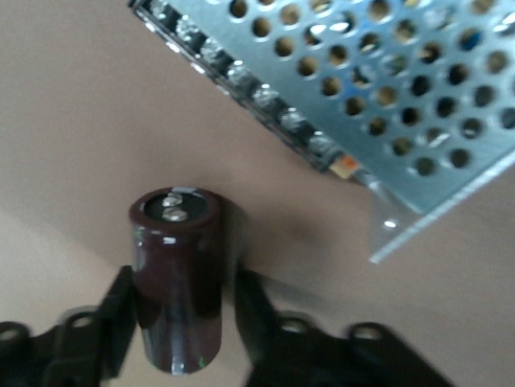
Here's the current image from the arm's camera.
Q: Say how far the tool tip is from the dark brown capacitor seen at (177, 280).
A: About 0.041 m
